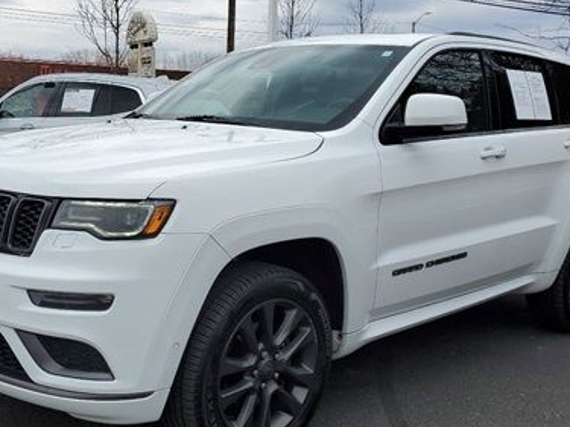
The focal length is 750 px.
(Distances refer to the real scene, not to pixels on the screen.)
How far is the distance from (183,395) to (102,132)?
4.67 ft

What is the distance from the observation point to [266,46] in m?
4.57

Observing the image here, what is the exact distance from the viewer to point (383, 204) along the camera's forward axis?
135 inches

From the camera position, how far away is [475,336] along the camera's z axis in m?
4.95

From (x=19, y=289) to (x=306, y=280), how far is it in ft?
3.88

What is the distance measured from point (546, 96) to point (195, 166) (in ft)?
9.28

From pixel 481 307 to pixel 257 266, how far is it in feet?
10.3

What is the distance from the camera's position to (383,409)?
12.1ft

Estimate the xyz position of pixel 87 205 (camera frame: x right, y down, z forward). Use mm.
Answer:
(-690, -27, 2564)

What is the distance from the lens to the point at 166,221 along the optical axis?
2576 mm

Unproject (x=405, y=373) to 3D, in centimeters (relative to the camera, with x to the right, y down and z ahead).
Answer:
(66, 88, 420)

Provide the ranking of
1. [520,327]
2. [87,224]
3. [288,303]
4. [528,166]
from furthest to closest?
[520,327], [528,166], [288,303], [87,224]

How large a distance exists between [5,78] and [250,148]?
45.2m

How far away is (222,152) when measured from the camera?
2.96 meters

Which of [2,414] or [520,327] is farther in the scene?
[520,327]

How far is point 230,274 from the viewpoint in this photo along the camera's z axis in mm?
2879

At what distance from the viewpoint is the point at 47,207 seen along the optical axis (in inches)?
102

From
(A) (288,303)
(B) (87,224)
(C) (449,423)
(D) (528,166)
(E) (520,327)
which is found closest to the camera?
(B) (87,224)

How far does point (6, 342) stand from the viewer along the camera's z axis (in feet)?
8.61

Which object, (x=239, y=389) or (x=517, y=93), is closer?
(x=239, y=389)

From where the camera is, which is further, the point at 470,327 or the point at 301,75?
the point at 470,327

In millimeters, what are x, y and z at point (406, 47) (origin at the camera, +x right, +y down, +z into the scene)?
(612, -841, 3886)

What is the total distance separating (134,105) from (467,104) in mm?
6384
